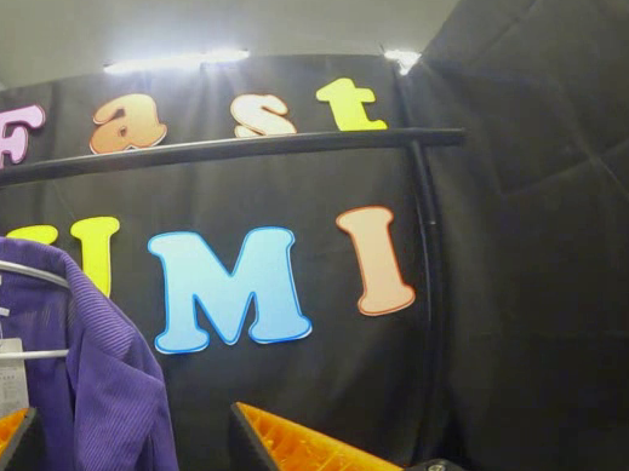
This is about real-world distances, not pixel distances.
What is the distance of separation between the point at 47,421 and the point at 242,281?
618mm

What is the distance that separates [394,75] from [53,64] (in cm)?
236.1

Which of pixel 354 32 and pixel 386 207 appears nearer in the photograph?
pixel 386 207

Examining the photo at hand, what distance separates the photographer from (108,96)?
1.044m

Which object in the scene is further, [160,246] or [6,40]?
[6,40]

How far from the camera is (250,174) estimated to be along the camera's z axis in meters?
1.020

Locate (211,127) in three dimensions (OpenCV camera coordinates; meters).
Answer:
(-0.283, -0.358, 1.072)

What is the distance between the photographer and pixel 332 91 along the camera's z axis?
1.244 m

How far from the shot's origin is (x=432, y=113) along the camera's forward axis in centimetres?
115.9

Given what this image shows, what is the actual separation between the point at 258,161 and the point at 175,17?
1.789m

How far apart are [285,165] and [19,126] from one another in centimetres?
85.3

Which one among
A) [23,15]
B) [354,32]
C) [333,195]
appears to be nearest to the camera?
[333,195]

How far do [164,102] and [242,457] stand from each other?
118.4 cm

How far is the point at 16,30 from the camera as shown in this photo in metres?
1.647

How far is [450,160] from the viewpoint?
3.540 ft

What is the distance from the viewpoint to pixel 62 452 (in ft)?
0.924

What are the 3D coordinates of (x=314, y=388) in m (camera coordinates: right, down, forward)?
(0.029, 0.392, 0.853)

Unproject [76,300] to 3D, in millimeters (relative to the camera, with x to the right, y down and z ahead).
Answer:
(-199, 67, 283)

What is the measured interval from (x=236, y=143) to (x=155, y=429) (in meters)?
0.328

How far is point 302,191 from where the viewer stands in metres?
1.037

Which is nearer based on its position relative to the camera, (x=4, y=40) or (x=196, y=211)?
(x=196, y=211)

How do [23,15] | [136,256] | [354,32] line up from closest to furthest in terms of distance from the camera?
[136,256] → [23,15] → [354,32]

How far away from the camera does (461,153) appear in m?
1.038
